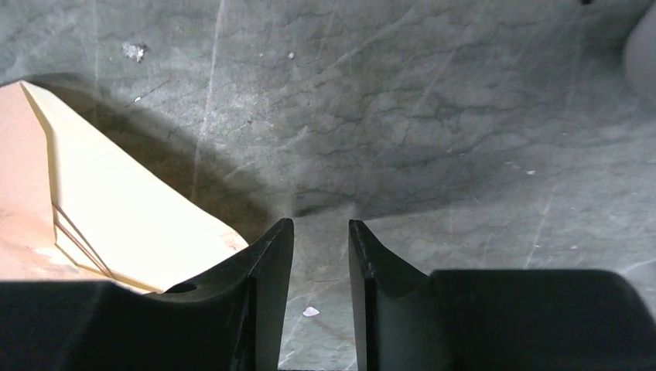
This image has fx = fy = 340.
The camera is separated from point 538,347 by 29 mm.
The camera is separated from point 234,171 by 145 mm.
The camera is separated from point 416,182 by 146 mm.
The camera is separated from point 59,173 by 147 mm.
